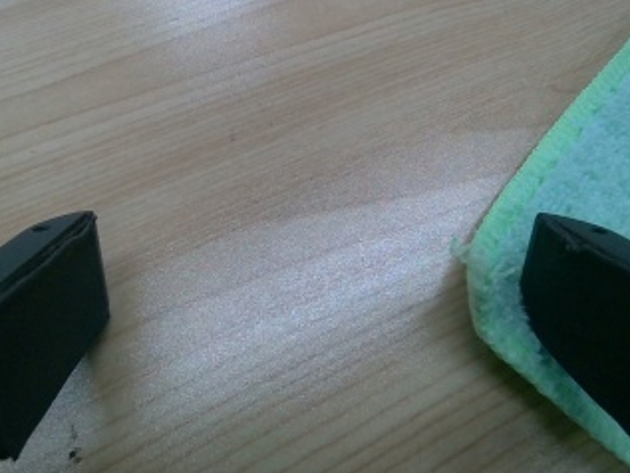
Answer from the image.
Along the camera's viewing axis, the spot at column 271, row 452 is nine centimetres out.
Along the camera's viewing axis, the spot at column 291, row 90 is twelve centimetres out.
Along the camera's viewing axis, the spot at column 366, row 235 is eleven centimetres out.
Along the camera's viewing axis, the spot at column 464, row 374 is nine centimetres out.
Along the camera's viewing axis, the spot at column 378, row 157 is eleven centimetres out.
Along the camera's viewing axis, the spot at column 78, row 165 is eleven centimetres out.
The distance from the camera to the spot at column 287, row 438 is nine centimetres.
